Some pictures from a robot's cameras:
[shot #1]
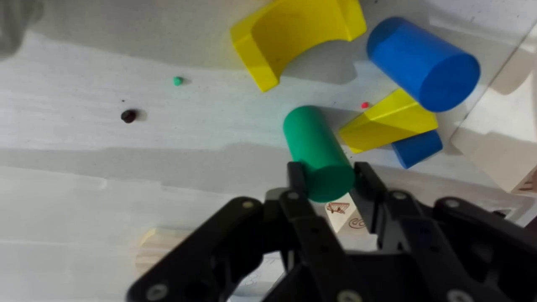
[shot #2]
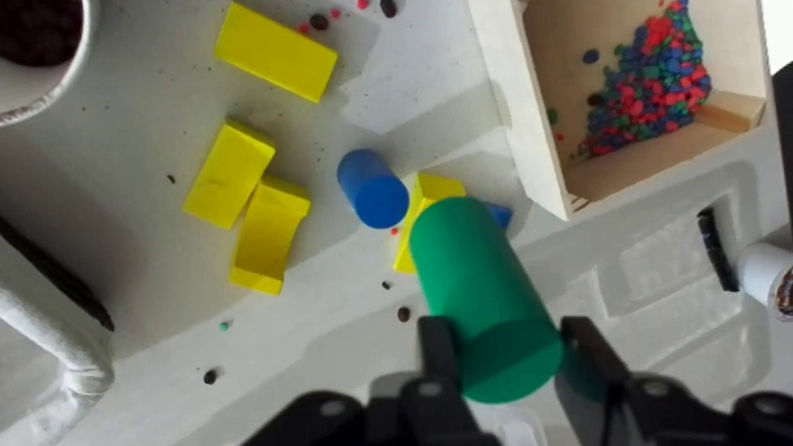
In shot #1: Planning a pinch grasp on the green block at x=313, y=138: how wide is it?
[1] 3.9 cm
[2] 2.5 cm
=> [2]
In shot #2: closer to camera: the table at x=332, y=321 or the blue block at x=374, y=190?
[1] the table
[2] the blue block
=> [2]
